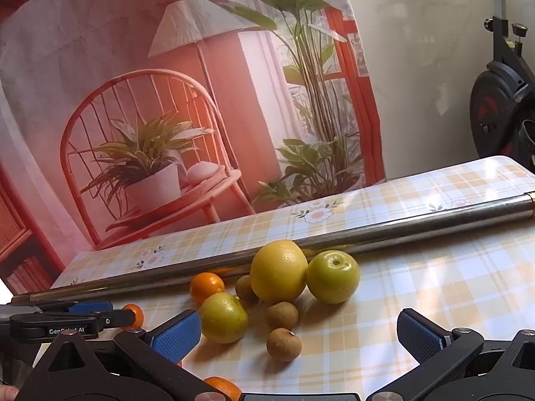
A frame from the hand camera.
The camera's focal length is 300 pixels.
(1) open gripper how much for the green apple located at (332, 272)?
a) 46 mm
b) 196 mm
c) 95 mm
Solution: a
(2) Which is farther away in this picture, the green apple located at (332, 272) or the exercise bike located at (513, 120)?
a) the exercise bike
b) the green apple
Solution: a
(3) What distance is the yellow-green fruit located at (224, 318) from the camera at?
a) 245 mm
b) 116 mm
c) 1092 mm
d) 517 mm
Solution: a
